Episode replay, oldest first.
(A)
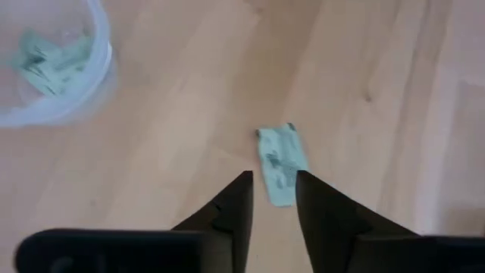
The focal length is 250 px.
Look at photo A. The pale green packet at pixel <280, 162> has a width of 3.7 cm.
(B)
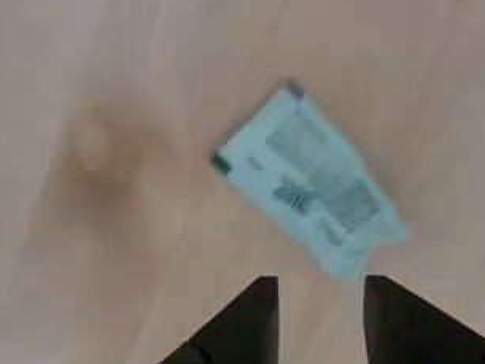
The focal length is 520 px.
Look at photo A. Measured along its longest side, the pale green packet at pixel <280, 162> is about 6.1 cm.
